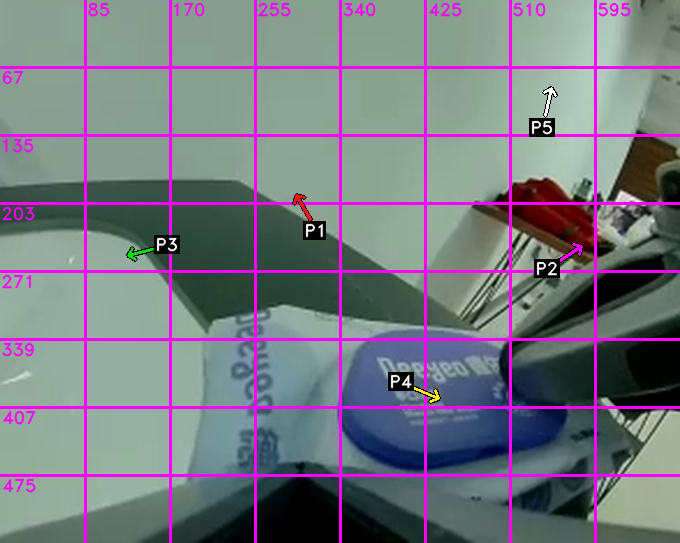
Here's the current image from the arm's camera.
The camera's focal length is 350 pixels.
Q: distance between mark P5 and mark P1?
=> approx. 1258 mm
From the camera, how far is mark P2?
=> approx. 1064 mm
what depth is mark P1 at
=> approx. 568 mm
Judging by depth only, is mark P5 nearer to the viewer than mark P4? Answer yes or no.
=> no
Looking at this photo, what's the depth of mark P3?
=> approx. 238 mm
